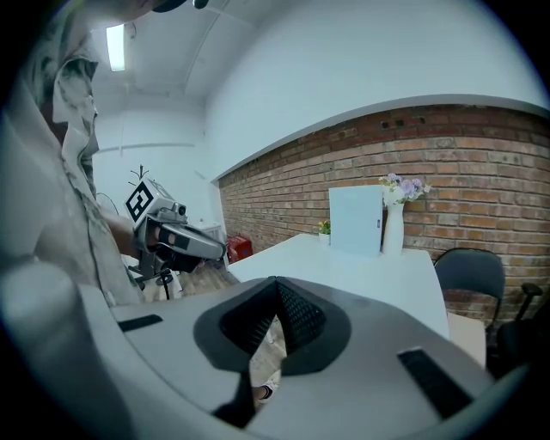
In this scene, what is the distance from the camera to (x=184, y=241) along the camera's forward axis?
17.0 cm

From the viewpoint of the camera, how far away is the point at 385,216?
1.859 feet

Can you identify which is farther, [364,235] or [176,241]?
[364,235]

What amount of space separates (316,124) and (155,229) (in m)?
0.83

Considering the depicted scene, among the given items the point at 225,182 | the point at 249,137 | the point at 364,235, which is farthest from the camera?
the point at 225,182

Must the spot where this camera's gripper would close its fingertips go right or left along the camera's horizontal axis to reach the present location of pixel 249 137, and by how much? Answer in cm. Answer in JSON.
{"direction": "left", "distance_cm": 23.8}

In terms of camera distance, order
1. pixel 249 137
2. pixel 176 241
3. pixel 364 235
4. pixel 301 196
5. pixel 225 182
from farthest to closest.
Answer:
pixel 225 182 → pixel 249 137 → pixel 301 196 → pixel 364 235 → pixel 176 241

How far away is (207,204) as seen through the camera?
2249 millimetres

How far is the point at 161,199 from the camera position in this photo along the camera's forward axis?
6.63 inches

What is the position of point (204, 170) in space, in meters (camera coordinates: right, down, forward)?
(-1.336, -0.828, 2.197)

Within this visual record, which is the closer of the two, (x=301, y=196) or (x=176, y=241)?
(x=176, y=241)

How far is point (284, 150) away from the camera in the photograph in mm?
998

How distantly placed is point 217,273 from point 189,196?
1397 mm

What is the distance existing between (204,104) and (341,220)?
326.4 cm

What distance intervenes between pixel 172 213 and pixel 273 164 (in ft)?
3.42

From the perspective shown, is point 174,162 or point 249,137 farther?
point 174,162

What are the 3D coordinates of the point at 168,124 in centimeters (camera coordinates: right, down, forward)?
(-191.3, -161.3, 164.2)

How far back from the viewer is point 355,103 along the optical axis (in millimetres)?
444

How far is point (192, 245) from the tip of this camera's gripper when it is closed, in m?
0.14

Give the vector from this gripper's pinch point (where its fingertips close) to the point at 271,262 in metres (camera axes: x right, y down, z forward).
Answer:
(-0.019, 0.179, 0.506)

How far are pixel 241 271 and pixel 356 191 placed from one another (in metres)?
0.63

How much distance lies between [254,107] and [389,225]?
131.9 centimetres

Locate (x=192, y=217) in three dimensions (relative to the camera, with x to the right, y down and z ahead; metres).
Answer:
(-1.458, 0.053, 2.028)

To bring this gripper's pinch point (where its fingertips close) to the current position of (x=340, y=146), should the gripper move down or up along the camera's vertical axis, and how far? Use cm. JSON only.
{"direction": "up", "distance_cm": 45.9}

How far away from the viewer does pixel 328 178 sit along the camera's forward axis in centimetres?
77.9

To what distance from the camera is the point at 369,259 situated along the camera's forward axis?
50.1 centimetres

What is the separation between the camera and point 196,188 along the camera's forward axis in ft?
6.91
